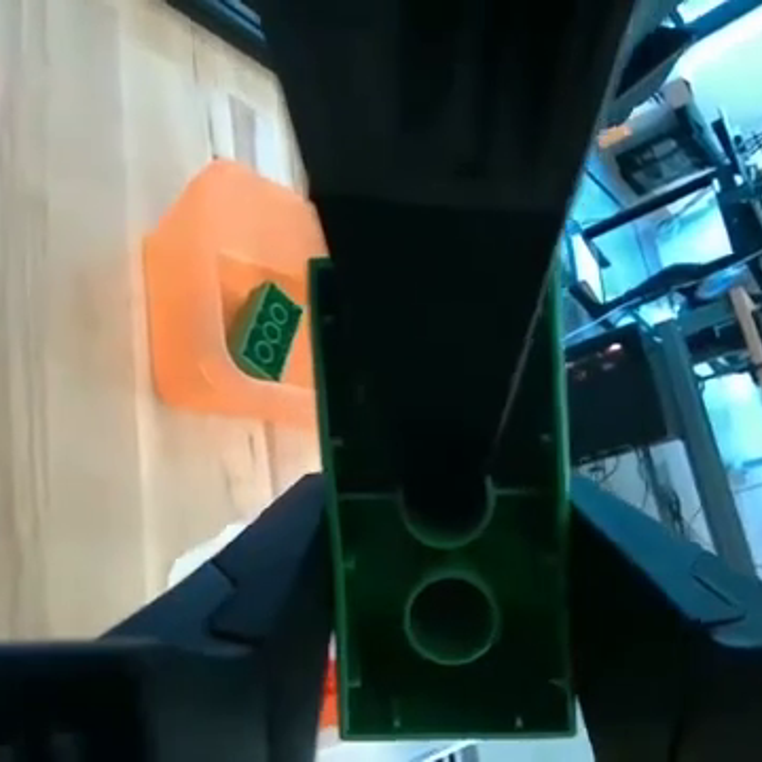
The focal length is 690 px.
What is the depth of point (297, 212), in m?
0.42
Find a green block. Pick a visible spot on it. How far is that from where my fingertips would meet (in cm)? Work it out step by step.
Where the fingertips would meet: pixel (442, 498), depth ≈ 10.9 cm
Green block: pixel (265, 329), depth ≈ 41.4 cm
Ahead = object depth − fingertip depth = 41.4 − 10.9 = 30.5 cm
Right of the fingertips ≈ -7.7 cm
Down from the fingertips ≈ -5.0 cm
Distance = √(ahead² + right² + down²) = √(30.5² + (-7.7)² + (-5.0)²) = 31.9 cm
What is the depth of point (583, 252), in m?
3.78
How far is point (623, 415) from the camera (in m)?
2.80
